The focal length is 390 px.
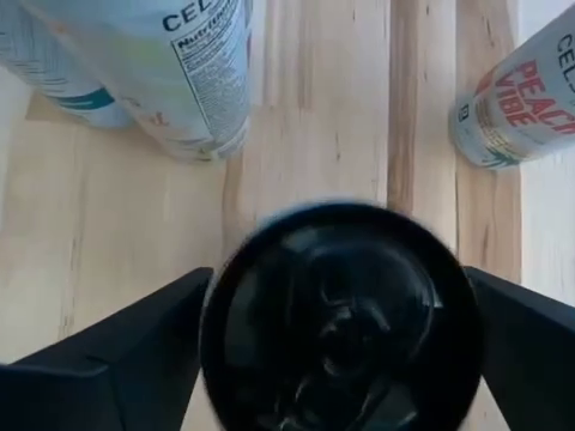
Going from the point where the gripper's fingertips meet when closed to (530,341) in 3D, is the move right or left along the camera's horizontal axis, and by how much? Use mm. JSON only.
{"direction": "right", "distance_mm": 33}

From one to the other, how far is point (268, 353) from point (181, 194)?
0.16 m

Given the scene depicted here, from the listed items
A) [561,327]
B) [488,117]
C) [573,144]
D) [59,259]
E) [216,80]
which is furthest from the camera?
[59,259]

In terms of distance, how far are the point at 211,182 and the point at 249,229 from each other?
36 millimetres

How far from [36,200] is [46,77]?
90 millimetres

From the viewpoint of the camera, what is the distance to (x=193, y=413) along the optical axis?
21.7 centimetres

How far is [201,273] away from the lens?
0.332 feet

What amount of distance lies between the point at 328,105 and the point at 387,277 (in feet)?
0.57

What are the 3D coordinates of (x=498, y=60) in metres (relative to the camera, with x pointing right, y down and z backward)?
(0.139, -0.102, -0.248)

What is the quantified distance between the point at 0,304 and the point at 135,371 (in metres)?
0.20

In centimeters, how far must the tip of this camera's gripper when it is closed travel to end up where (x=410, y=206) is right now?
14.3

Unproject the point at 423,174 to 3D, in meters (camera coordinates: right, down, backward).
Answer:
(0.085, -0.026, -0.238)

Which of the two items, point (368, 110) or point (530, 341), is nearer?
point (530, 341)

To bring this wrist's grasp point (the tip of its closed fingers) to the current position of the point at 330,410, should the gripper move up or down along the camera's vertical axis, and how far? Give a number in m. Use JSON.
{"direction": "down", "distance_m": 0.023}

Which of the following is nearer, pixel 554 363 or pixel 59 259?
pixel 554 363

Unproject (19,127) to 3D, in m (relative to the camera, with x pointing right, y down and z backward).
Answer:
(-0.154, -0.051, -0.228)

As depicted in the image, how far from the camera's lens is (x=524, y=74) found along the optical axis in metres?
0.17

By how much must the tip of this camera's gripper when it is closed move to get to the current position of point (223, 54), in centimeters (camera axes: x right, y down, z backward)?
(-3.4, -6.8, -1.0)

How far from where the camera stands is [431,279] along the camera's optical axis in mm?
88

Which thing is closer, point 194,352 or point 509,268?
point 194,352

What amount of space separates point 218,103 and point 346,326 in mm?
100

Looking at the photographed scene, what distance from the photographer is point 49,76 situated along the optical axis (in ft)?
0.53

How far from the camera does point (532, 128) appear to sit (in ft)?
0.58

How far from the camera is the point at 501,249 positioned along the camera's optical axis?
0.775ft

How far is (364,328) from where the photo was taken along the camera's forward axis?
8.4 cm

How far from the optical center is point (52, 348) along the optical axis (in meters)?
0.06

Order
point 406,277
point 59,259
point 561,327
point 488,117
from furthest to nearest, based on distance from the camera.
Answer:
point 59,259 → point 488,117 → point 406,277 → point 561,327
